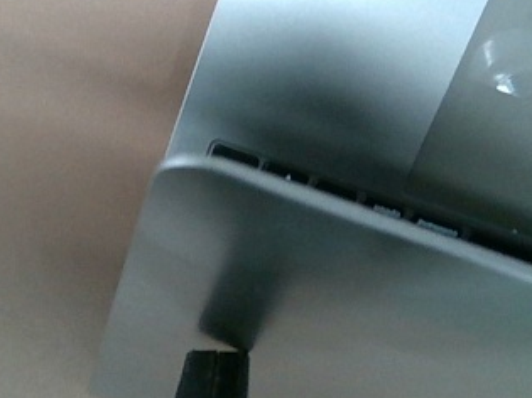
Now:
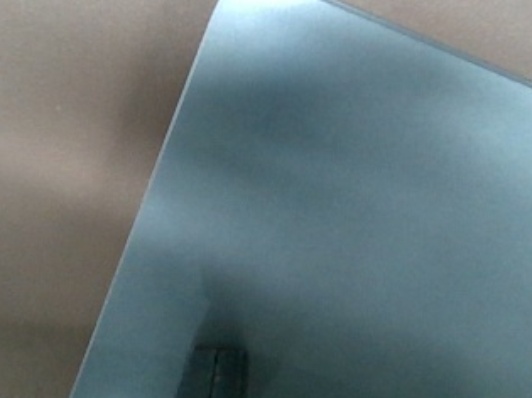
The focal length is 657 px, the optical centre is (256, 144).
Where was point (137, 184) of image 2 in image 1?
[197, 32]
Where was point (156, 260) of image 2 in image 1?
[213, 86]
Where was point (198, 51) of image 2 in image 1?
out of view
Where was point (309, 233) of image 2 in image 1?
[322, 60]
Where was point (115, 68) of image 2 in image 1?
out of view
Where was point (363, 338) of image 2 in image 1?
[362, 139]
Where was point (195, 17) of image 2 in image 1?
out of view
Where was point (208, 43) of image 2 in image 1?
out of view
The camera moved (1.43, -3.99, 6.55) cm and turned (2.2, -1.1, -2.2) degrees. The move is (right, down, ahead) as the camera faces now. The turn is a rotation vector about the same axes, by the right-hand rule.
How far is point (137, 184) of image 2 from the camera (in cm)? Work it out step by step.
Same point in image 1: (197, 32)
Lens distortion: small
Corrected for the turn = (197, 32) rotated by (-2.2, 1.1, 2.2) degrees = (214, 56)
Parallax in y = 56 - 184 = -128 px
Pixels from centre = 56 - 144 = -88 px
Depth = (focal length * move down - pixels from centre * move ahead) / parallax = (657 * (-3.99) - (-88) * 6.55) / (-128) = (-2621.43 - (-576.4)) / (-128) = -2045.03 / (-128) = 16.0 cm
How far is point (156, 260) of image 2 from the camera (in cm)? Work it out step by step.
Same point in image 1: (213, 86)
Lens distortion: small
Corrected for the turn = (213, 86) rotated by (-2.2, 1.1, 2.2) degrees = (228, 110)
Parallax in y = 110 - 260 = -150 px
Pixels from centre = 110 - 144 = -34 px
Depth = (focal length * move down - pixels from centre * move ahead) / parallax = (657 * (-3.99) - (-34) * 6.55) / (-150) = (-2621.43 - (-222.7)) / (-150) = -2398.73 / (-150) = 16.0 cm
